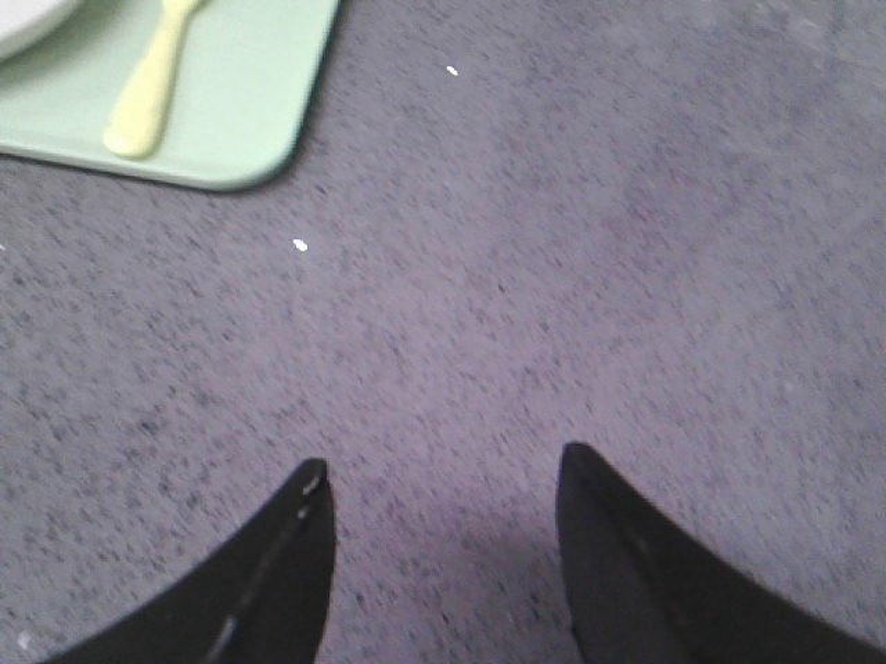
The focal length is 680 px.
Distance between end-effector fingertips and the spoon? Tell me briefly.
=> 276 millimetres in a straight line.
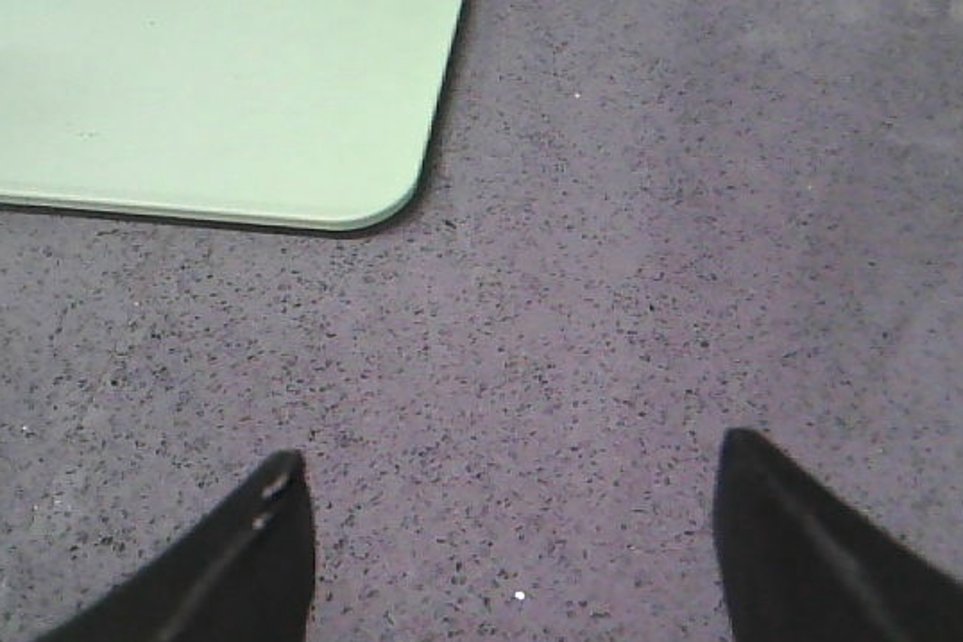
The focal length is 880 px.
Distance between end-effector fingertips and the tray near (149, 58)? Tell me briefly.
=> 433 millimetres in a straight line.
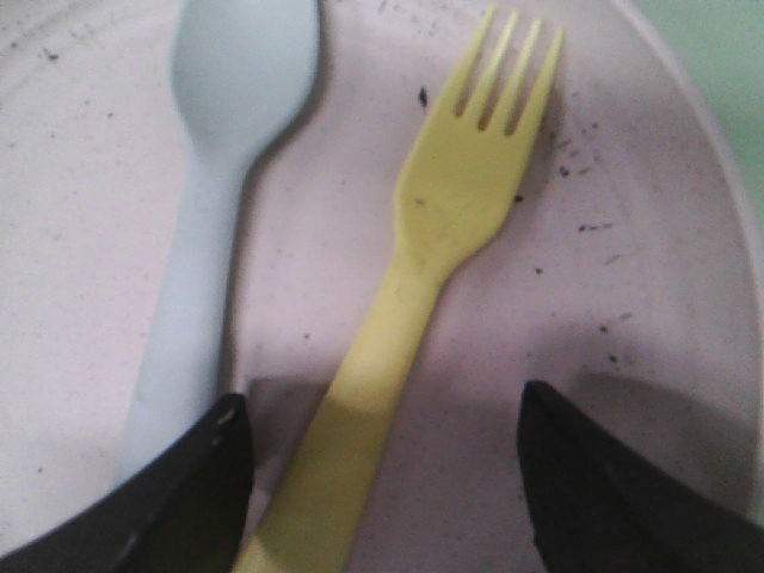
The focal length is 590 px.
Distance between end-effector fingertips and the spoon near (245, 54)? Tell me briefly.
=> 83 millimetres in a straight line.
